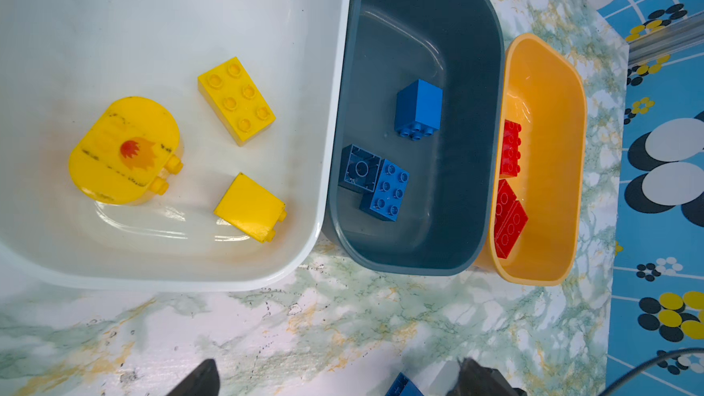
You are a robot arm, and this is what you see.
Q: If a loop walks image rows from top to bottom, which of the six-stud yellow brick at [235, 100] or the yellow near-cube at [249, 208] does it hit last?
A: The yellow near-cube.
Q: To bring the six-stud yellow brick at [235, 100] and the gripper together by moving only the six-stud yellow brick at [235, 100], which way should it go in the camera view: right or left?
A: Right.
Q: Suppose a sheet of paper hides the photo's right half. Would most of the slate tub at [471, 120] be hidden?
A: Yes.
